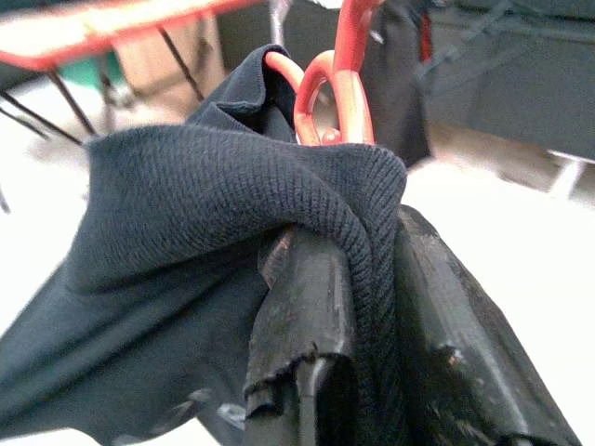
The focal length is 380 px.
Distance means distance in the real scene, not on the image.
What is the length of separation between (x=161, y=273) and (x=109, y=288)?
19mm

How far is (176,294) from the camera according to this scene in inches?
4.06

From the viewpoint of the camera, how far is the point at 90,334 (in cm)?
11.5

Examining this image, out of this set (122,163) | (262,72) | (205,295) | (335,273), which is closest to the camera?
(335,273)

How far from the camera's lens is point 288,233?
74 millimetres

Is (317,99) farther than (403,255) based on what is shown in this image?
Yes

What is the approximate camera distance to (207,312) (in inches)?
4.20

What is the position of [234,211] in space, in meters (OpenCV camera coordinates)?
(-0.013, -0.001, 0.075)

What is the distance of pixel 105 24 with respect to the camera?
0.81m

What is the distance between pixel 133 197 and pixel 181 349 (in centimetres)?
5.4

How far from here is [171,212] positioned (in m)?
0.08

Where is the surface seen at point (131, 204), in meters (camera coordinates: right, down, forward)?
(-0.038, -0.003, 0.085)

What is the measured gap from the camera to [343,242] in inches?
2.60

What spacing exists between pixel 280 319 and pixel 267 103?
114mm

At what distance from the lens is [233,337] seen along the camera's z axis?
0.355 ft

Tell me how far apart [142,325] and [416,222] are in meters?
0.08

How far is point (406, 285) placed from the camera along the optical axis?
0.206 ft

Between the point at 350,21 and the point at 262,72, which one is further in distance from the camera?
the point at 262,72

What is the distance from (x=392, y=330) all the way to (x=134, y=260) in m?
0.06

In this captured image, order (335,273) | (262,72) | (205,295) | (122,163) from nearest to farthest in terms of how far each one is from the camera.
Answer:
(335,273) < (122,163) < (205,295) < (262,72)

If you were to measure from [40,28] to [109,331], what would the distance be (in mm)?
978

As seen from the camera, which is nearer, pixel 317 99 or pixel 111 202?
pixel 111 202

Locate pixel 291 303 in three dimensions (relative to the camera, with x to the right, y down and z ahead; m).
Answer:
(-0.001, 0.013, 0.059)
